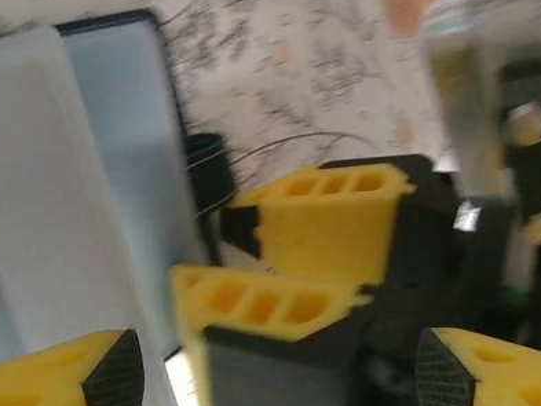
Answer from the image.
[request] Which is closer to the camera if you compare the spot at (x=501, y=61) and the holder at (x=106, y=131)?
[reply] spot at (x=501, y=61)
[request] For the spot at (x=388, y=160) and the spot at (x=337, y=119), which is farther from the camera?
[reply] spot at (x=337, y=119)
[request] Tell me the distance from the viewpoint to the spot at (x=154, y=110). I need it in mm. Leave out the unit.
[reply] 156
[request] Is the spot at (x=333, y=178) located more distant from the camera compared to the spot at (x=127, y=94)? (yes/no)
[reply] yes
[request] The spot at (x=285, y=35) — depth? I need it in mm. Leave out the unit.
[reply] 205
